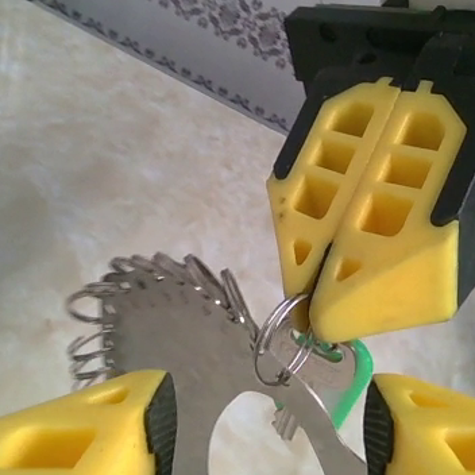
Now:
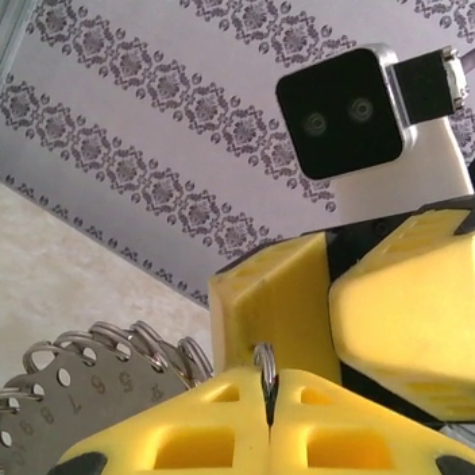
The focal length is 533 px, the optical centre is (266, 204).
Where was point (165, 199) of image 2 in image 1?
[232, 21]
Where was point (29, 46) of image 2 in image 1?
out of view
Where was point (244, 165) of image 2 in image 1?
out of view
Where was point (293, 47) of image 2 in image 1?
out of view
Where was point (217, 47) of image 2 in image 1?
out of view
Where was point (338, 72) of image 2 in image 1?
moved
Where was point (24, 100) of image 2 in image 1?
out of view
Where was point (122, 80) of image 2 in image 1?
out of view
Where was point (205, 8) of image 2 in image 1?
out of view
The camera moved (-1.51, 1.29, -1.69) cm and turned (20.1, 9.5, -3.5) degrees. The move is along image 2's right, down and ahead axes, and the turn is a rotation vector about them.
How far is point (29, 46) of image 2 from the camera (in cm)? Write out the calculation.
In image 1: out of view, so can't triangulate
Depth by eye: about 73.1 cm
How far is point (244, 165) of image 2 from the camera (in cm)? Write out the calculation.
In image 1: out of view, so can't triangulate
Depth by eye: about 71.5 cm
